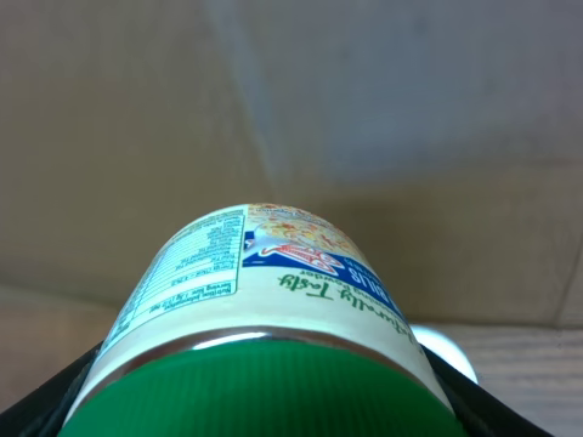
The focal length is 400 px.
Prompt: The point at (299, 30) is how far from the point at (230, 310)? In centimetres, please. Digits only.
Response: 11.7

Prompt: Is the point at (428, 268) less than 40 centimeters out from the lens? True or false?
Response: True.

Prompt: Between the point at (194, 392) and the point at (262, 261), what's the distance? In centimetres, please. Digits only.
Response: 3.0

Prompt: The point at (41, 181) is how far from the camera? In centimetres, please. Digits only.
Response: 24.6

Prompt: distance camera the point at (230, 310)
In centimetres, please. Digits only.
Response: 6.4

